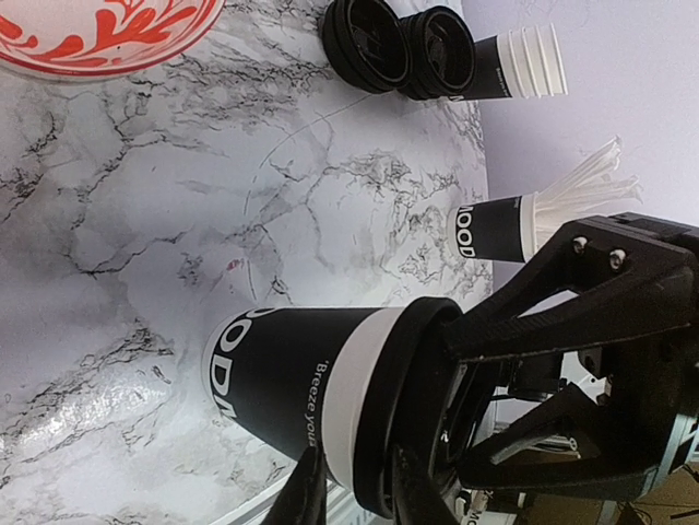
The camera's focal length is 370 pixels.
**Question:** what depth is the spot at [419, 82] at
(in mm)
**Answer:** 307 mm.

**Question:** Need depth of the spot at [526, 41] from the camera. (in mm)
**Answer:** 324 mm.

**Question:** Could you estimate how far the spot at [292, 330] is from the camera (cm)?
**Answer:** 14.2 cm.

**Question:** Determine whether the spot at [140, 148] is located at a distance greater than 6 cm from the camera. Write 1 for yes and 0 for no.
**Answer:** 1

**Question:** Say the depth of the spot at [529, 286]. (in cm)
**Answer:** 11.7 cm.

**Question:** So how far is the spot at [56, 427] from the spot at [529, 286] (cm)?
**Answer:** 19.5 cm.

